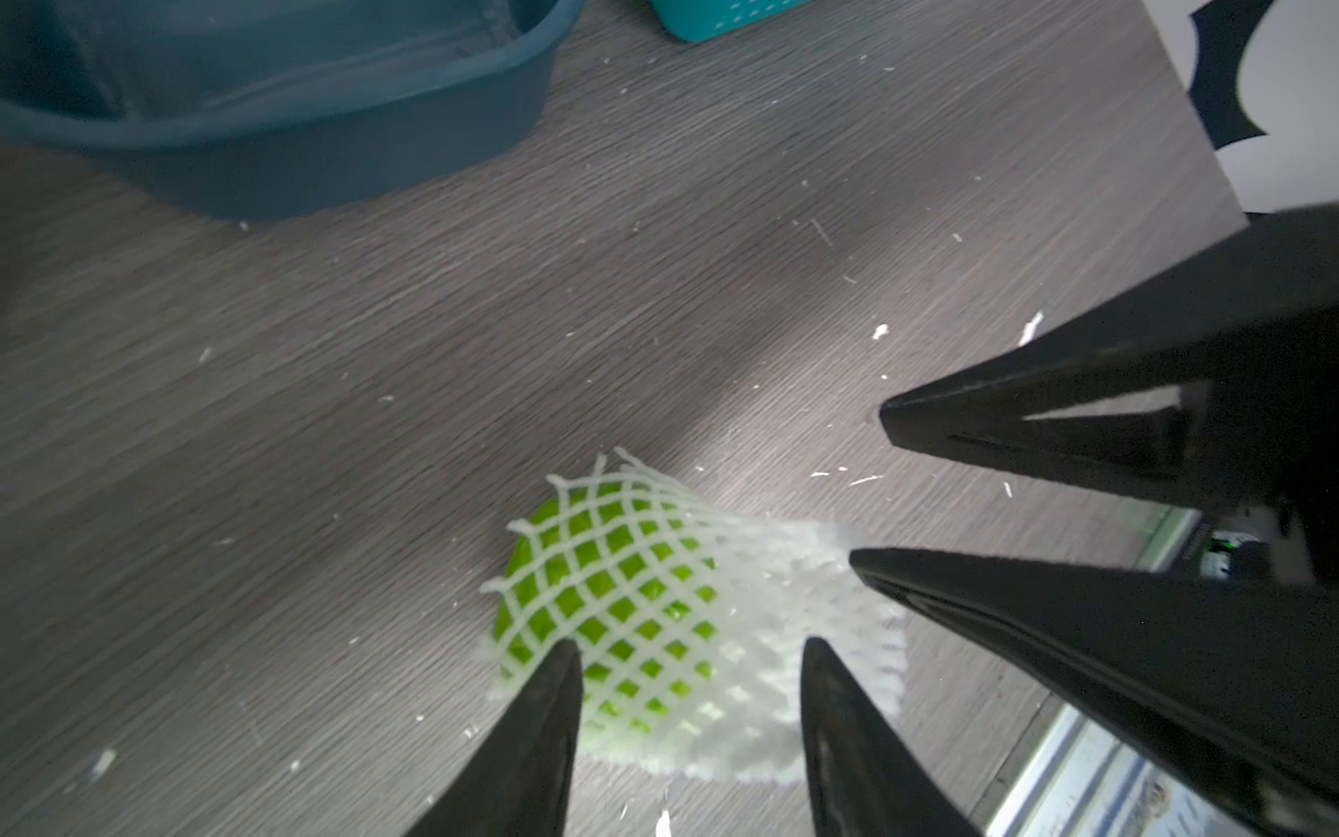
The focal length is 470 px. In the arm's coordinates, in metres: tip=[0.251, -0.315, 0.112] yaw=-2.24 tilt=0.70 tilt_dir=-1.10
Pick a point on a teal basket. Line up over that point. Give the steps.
Teal basket: at (699, 27)
Spot straight below the gripper: (600, 578)
Offset right in the picture ~ 0.034 m
Offset up in the picture ~ 0.221 m
Picture right, in the arm's axes = (cos(yaw), sin(yaw)) = (cos(-2.24), sin(-2.24)) = (-0.620, -0.784)
Picture up, in the arm's axes = (-sin(yaw), cos(yaw)) = (0.784, -0.620)
Move = offset right * picture right + offset up * picture up = 0.034 * (-0.620, -0.784) + 0.221 * (0.784, -0.620) = (0.152, -0.164) m
Target = tip + move = (0.251, -0.315) + (0.152, -0.164) = (0.403, -0.479) m
Distance to move = sqrt(0.152**2 + (-0.164)**2) = 0.224 m
Lined up before the move (within 0.02 m)? 0.224 >= 0.02, so no
